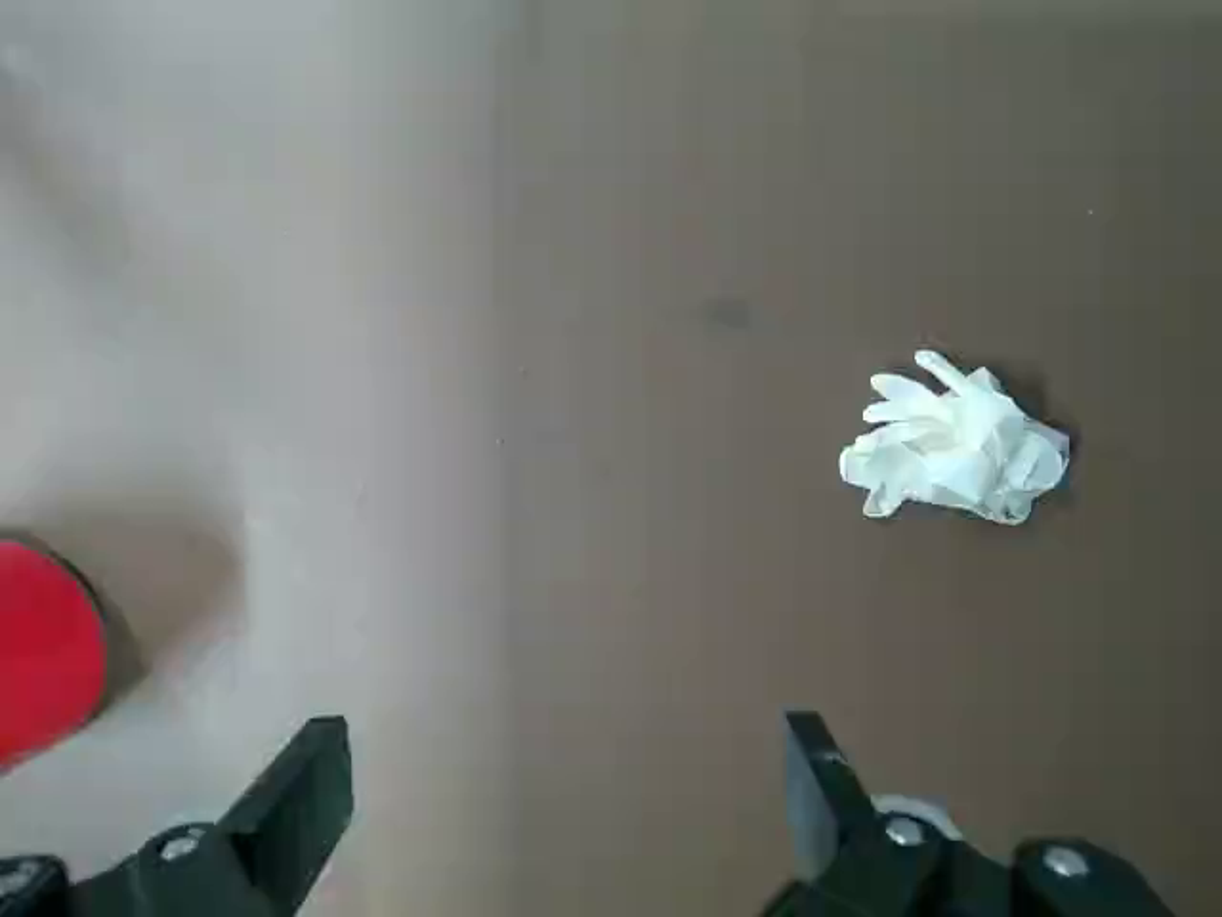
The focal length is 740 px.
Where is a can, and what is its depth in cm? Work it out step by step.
Pixel: (37, 650)
Opposite edges: (54, 554), (54, 742)
Apparent span = 742 - 554 = 188 px
Real span ≈ 14.5 cm
Distance from the camera = focal length · real span / apparent span = 740 · 14.5 / 188 = 57.1 cm
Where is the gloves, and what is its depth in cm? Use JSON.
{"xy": [957, 446], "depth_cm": 54.1}
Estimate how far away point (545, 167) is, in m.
0.561
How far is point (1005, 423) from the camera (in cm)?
52.8
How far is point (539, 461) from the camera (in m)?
0.584
